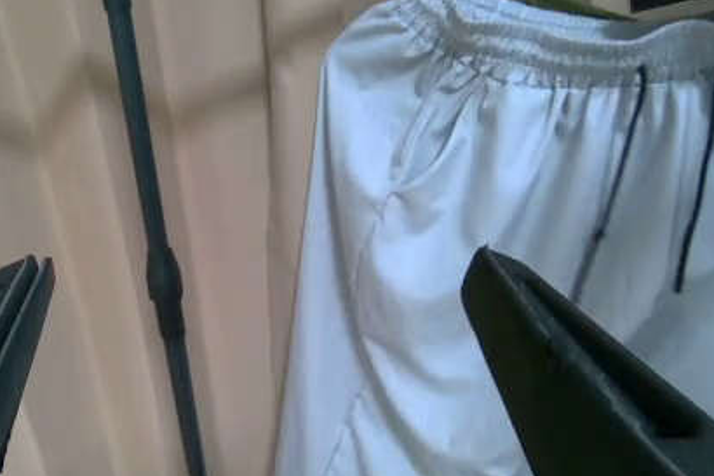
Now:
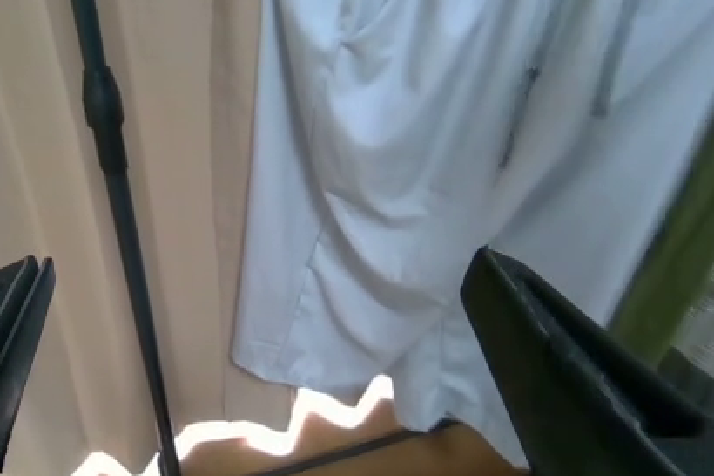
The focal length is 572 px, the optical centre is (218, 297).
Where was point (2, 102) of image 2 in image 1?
[68, 266]
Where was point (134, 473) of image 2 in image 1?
out of view
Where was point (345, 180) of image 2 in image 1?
[392, 335]
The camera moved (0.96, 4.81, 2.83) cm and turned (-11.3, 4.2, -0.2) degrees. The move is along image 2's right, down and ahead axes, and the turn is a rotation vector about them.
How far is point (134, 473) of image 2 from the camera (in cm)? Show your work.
Match in image 1: out of view, so can't triangulate
Depth: about 120.1 cm
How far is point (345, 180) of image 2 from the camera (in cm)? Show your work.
Match in image 1: (392, 335)
Lens distortion: small
With the camera's turn undone = (392, 335) rotated by (11.3, -4.2, 0.2) degrees = (348, 223)
Shift in y = 223 - 180 = 43 px
Pixels from centre = 223 - 297 = -74 px
Depth = (focal length * move down - pixels from centre * move ahead) / shift = (572 * 4.81 - (-74) * 2.83) / 43 = (2751.32 - (-209.42)) / 43 = 2960.74 / 43 = 68.9 cm
